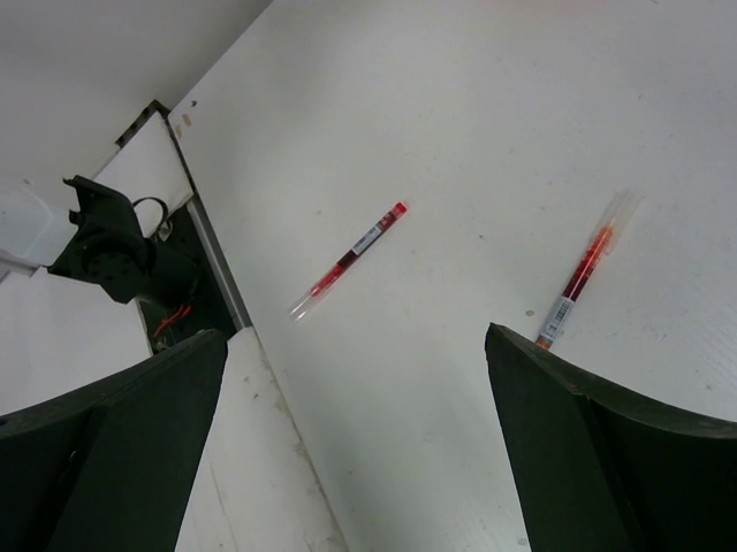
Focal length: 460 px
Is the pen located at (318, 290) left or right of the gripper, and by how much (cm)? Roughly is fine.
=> Close to 4cm to the left.
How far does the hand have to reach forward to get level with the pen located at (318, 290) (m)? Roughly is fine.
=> Approx. 0.17m.
